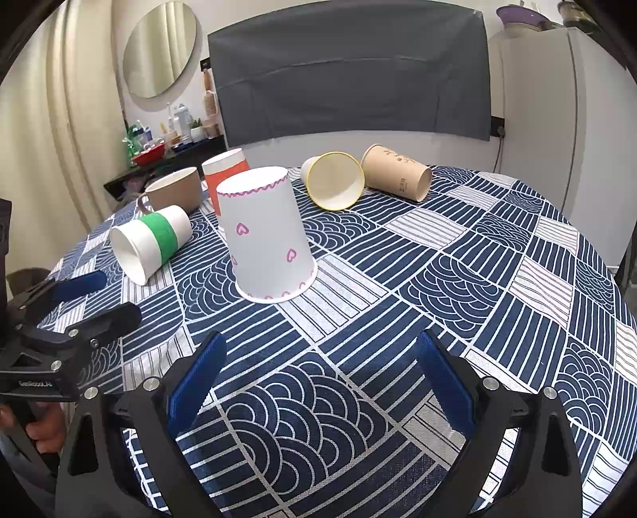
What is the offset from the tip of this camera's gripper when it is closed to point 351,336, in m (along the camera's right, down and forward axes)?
(0.022, 0.011, 0.030)

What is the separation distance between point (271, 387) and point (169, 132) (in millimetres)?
1333

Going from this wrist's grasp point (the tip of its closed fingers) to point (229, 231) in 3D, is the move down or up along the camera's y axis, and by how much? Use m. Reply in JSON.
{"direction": "up", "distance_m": 0.061}

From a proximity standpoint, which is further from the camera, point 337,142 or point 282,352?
point 337,142

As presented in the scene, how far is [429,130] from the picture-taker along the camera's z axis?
30.91 inches

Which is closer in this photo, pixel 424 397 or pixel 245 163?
pixel 424 397

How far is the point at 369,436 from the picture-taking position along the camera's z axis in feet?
0.342

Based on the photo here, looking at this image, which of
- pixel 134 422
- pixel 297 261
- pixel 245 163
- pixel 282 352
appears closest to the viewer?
pixel 134 422

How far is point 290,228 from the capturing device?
172 mm

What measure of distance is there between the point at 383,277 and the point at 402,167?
171 millimetres

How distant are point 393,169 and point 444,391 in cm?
28.3

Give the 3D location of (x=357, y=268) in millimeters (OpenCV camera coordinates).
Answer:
(35, 3, 215)

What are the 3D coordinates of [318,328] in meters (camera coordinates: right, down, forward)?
(0.001, 0.044, 0.168)

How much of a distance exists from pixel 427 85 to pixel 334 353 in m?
0.989

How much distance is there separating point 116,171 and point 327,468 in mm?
1525

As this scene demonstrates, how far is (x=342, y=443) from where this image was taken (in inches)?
4.06

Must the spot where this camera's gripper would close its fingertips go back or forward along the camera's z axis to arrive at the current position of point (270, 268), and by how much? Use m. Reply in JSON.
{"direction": "forward", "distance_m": 0.048}

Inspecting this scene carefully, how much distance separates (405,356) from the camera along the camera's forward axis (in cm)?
14.1

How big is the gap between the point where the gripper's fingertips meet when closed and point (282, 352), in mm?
41

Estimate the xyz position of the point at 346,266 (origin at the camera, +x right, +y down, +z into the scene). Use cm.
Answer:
(2.6, 0.1, 21.9)

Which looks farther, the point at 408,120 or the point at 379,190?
the point at 408,120

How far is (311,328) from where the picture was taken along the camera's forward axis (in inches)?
6.64

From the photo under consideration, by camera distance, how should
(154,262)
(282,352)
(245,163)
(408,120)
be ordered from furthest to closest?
(408,120), (245,163), (154,262), (282,352)

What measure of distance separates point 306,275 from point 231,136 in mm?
1063

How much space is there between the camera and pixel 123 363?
0.484 ft

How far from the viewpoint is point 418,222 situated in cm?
26.8

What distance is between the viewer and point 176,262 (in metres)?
0.259
